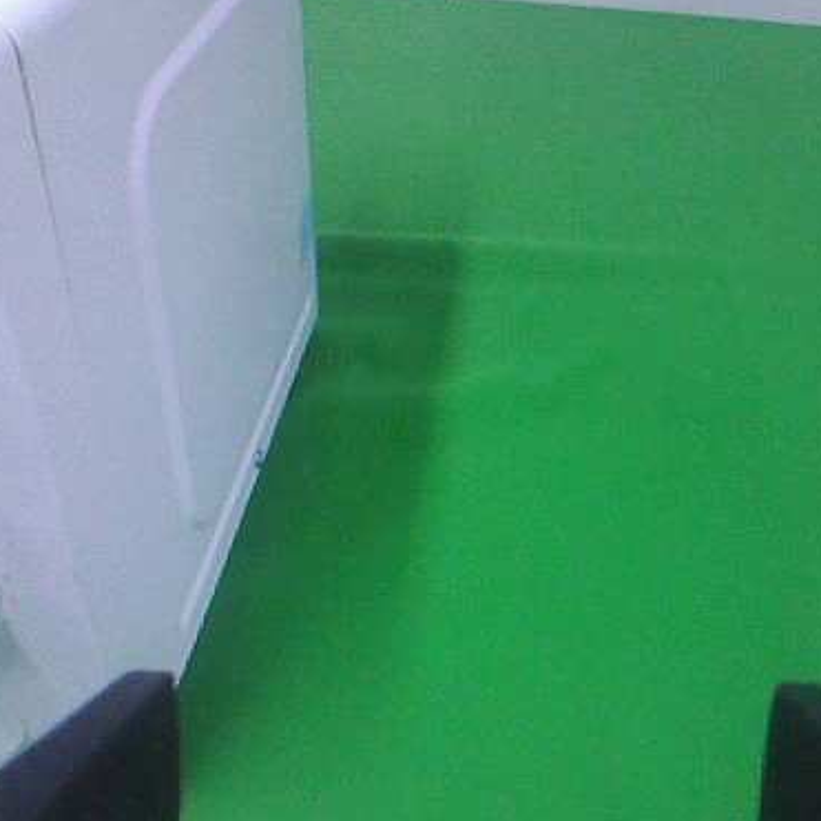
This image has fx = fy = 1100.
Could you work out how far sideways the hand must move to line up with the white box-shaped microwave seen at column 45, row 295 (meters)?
left: 0.099

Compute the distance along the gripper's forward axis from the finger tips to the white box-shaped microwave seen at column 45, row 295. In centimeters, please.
15.9

